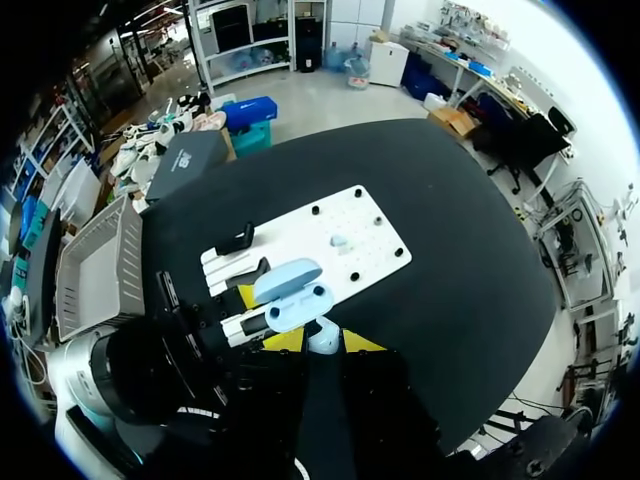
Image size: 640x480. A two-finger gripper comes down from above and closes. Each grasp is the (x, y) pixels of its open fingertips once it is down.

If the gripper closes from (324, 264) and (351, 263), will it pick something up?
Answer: No

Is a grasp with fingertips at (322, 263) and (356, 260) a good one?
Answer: No

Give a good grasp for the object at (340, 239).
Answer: [[315, 245], [358, 246]]

